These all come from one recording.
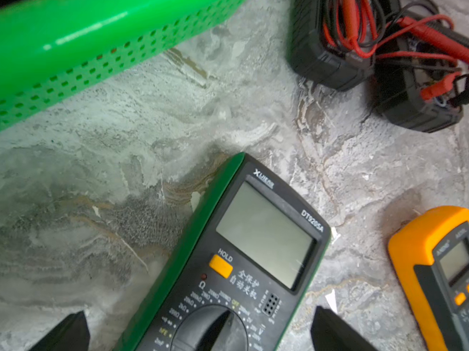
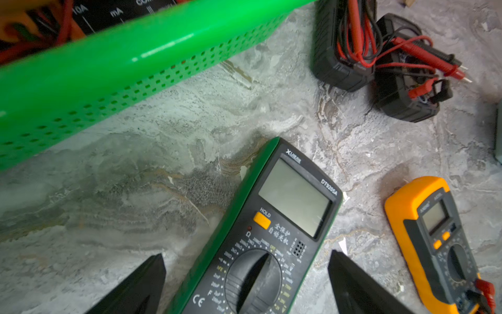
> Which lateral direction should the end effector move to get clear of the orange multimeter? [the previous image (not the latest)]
left
